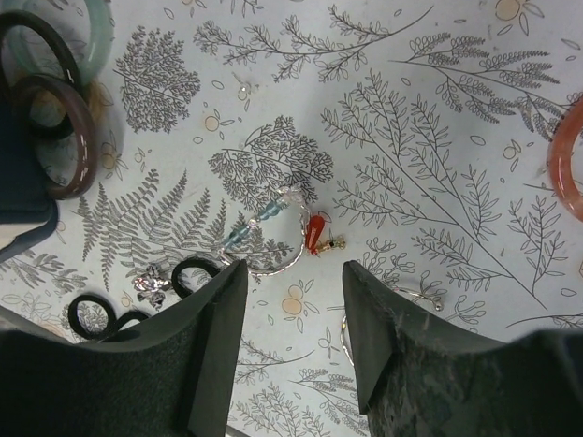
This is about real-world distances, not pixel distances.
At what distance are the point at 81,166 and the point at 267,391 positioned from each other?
0.607 feet

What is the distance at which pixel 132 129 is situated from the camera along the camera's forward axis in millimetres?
236

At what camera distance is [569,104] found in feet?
0.560

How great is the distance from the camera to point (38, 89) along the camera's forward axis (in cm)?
22.7

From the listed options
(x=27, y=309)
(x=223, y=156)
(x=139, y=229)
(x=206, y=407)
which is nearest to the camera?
(x=206, y=407)

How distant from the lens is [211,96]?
0.218 metres

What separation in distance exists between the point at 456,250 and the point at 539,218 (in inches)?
1.69

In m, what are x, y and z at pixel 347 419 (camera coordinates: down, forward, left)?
(0.130, 0.232, -0.036)

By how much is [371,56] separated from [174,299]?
19.5cm

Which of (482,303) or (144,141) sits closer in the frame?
(482,303)

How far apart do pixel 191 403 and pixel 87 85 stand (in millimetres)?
235

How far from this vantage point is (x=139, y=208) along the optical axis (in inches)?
9.67

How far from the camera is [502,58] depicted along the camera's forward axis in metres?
0.175

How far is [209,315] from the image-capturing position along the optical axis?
9.0 centimetres

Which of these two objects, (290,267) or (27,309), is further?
(27,309)

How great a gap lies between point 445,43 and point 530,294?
13.7 cm

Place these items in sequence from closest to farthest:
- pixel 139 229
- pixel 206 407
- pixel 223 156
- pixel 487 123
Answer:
pixel 206 407 → pixel 487 123 → pixel 223 156 → pixel 139 229

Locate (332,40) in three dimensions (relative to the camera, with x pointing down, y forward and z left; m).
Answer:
(-0.094, 0.194, -0.022)

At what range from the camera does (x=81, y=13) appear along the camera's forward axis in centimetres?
23.1

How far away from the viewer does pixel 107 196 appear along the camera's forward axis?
0.822ft

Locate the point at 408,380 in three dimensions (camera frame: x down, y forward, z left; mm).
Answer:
(29, 65, -21)

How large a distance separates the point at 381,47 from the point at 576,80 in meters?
0.093
